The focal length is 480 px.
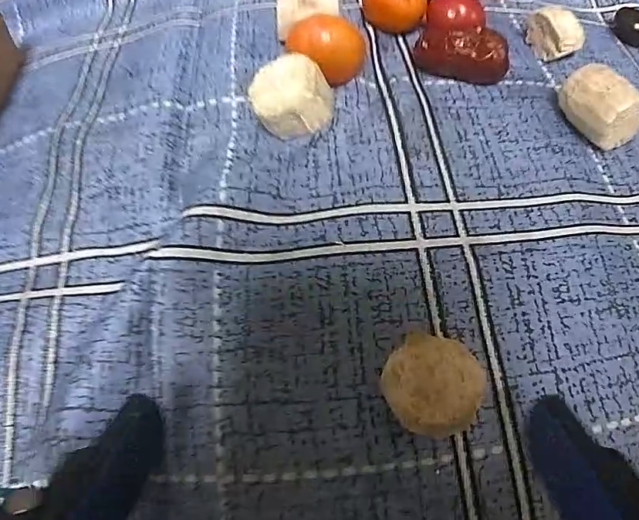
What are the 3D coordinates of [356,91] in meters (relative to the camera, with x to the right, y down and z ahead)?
(0.015, -0.073, 0.196)

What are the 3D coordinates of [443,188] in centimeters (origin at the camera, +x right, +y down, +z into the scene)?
(4.6, -2.6, 17.0)

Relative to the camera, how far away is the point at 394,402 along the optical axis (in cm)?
12.0

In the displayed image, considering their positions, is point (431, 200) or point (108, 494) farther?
point (431, 200)

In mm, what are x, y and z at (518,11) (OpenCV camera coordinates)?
(115, -147, 234)

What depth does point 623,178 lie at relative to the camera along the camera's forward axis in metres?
0.171

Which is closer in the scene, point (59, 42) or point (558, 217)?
point (558, 217)

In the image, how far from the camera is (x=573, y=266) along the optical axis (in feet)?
0.494

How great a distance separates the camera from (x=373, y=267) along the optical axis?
0.155 meters

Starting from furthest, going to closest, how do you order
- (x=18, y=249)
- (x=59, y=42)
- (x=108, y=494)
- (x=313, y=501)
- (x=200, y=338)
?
(x=59, y=42), (x=18, y=249), (x=200, y=338), (x=313, y=501), (x=108, y=494)

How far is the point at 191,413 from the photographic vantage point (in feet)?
0.434

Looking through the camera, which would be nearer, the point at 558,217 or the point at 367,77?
the point at 558,217

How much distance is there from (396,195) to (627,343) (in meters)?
0.098

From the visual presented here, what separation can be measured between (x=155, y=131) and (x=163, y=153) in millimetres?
15

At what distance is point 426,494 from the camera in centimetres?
11.8

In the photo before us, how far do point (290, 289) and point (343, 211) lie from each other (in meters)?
0.035

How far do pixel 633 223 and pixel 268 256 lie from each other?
14.2 centimetres

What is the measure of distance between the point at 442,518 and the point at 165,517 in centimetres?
7.8

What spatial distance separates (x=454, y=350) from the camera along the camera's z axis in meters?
0.124

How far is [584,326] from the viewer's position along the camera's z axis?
0.139 meters

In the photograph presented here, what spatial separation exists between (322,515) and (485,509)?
0.150 feet

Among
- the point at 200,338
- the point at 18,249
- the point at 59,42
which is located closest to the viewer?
the point at 200,338

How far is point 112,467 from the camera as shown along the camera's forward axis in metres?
0.081
